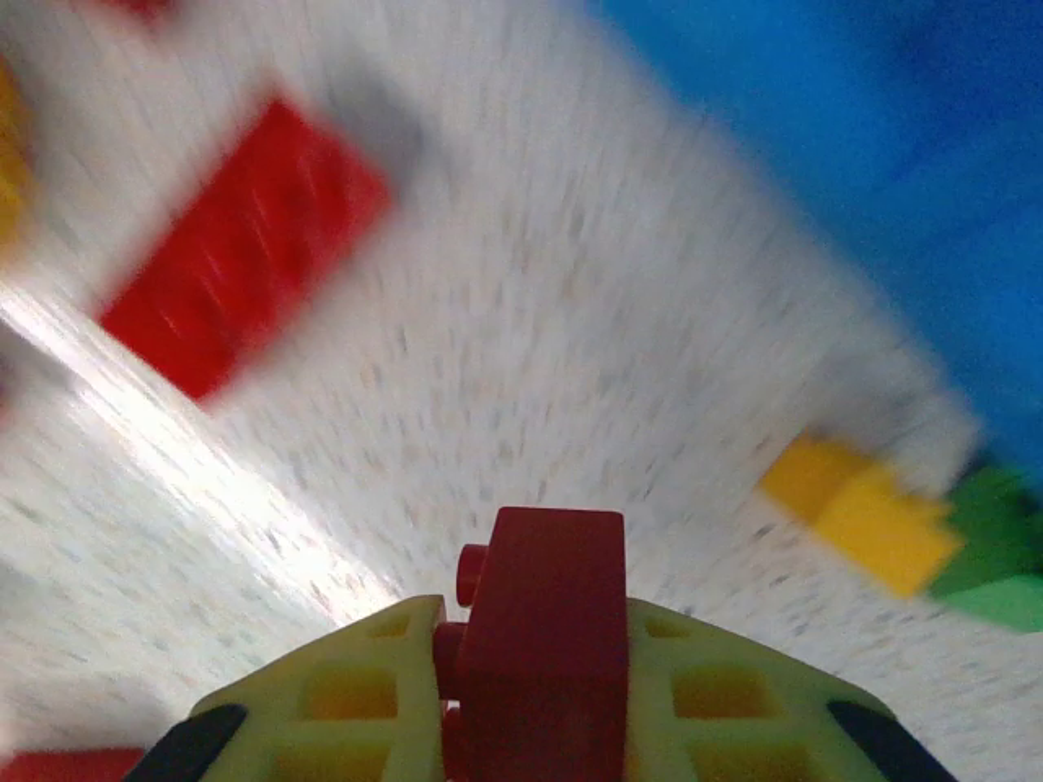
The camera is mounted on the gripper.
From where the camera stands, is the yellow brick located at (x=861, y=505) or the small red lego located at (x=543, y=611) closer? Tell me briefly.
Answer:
That would be the small red lego.
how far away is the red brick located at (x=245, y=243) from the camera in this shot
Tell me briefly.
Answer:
Roughly 0.133 m from the viewpoint.
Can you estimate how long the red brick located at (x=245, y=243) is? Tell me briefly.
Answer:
Probably 0.063 m.
